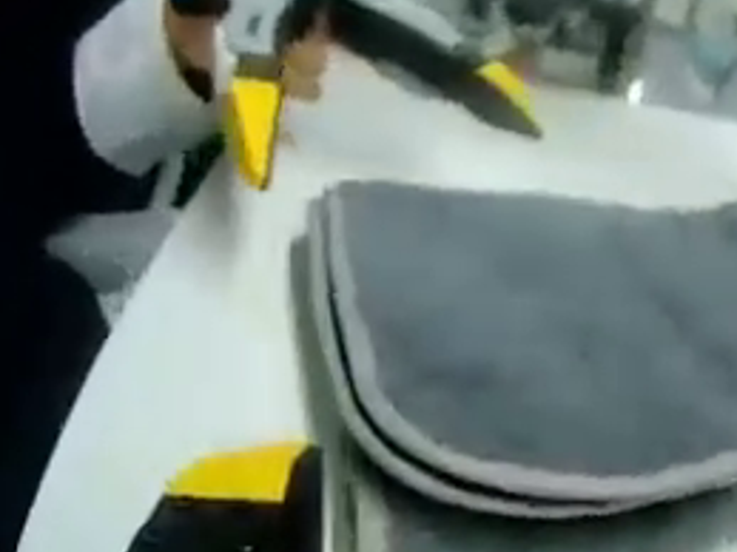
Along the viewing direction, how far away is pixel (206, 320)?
20.8 cm
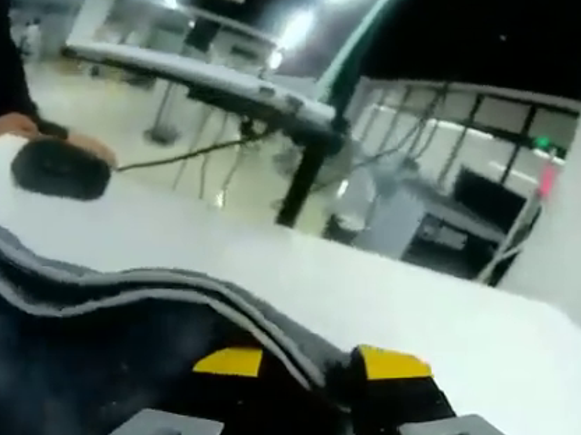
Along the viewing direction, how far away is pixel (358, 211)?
223.6 cm
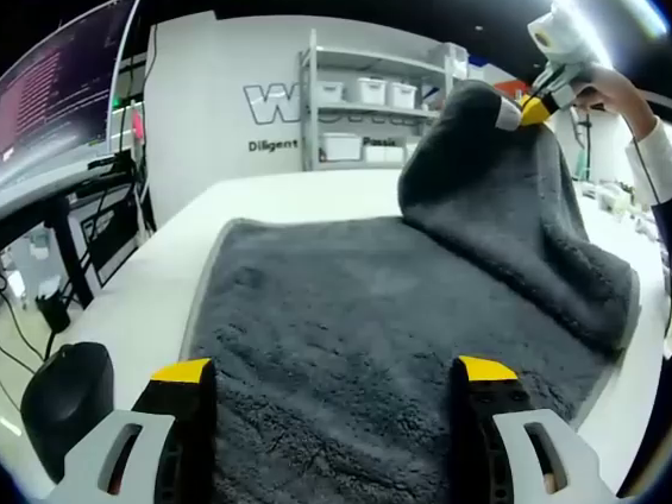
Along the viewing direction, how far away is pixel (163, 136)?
198.8 cm
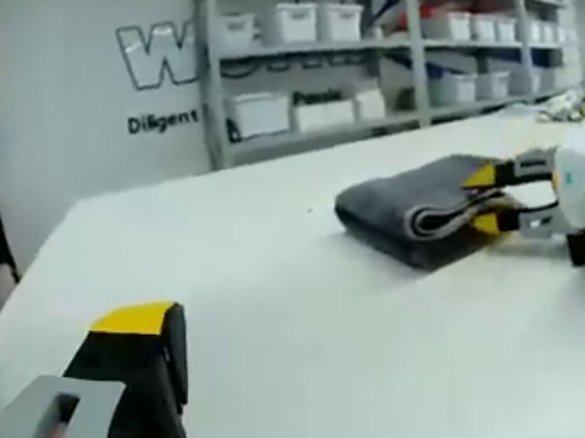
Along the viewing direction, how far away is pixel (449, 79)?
290.7 cm
